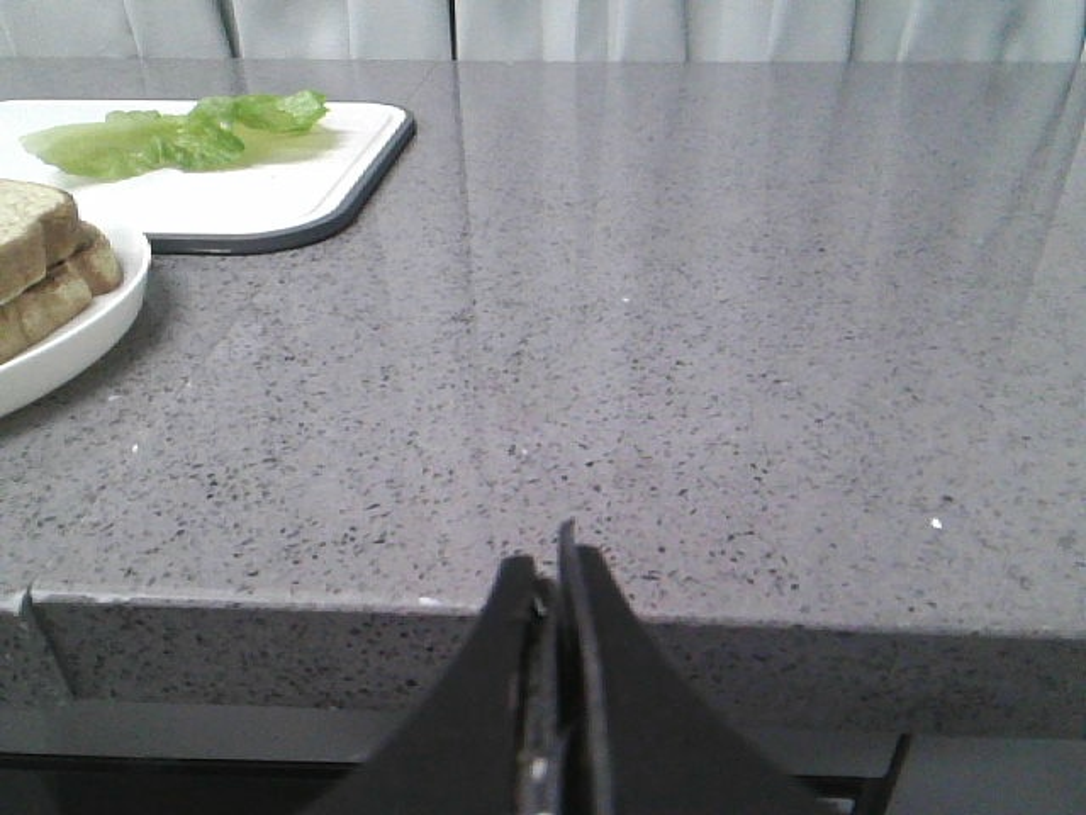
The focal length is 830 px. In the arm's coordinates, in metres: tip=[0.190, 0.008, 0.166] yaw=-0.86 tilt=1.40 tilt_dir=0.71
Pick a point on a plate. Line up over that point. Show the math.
Plate: at (80, 340)
Going straight down, the gripper lands: below the picture
Gap right in the picture ≈ -0.151 m
Gap up in the picture ≈ 0.155 m
Picture right, in the arm's axes = (cos(yaw), sin(yaw)) = (cos(-0.86), sin(-0.86)) = (0.652, -0.758)
Picture up, in the arm's axes = (-sin(yaw), cos(yaw)) = (0.758, 0.652)
Move = gap right · picture right + gap up · picture up = -0.151 · (0.652, -0.758) + 0.155 · (0.758, 0.652) = (0.019, 0.216) m
Goal = tip + move = (0.190, 0.008) + (0.019, 0.216) = (0.209, 0.224) m
Distance to move = √(0.019² + 0.216²) = 0.217 m
Lined up before moving (within 0.02 m)? 0.217 ≥ 0.02, so no
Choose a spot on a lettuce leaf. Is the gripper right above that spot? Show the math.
Lettuce leaf: at (138, 143)
Going straight down, the gripper lands: below the picture
Gap right in the picture ≈ -0.218 m
Gap up in the picture ≈ 0.370 m
Picture right, in the arm's axes = (cos(yaw), sin(yaw)) = (cos(-0.86), sin(-0.86)) = (0.652, -0.758)
Picture up, in the arm's axes = (-sin(yaw), cos(yaw)) = (0.758, 0.652)
Move = gap right · picture right + gap up · picture up = -0.218 · (0.652, -0.758) + 0.370 · (0.758, 0.652) = (0.138, 0.406) m
Goal = tip + move = (0.190, 0.008) + (0.138, 0.406) = (0.328, 0.414) m
Distance to move = √(0.138² + 0.406²) = 0.429 m
Lined up (within 0.02 m)? 0.429 ≥ 0.02, so no
